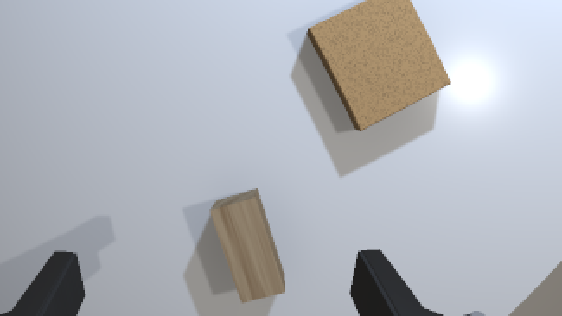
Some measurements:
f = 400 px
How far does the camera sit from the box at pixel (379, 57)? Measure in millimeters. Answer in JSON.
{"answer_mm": 286}

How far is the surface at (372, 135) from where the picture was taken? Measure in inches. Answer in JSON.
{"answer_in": 12.4}

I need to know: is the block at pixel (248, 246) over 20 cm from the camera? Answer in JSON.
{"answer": true}

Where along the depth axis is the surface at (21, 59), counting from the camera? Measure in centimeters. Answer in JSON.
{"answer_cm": 30.2}

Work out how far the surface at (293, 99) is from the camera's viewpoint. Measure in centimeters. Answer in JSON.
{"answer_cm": 31.1}

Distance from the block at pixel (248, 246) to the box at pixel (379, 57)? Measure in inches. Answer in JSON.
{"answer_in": 6.7}

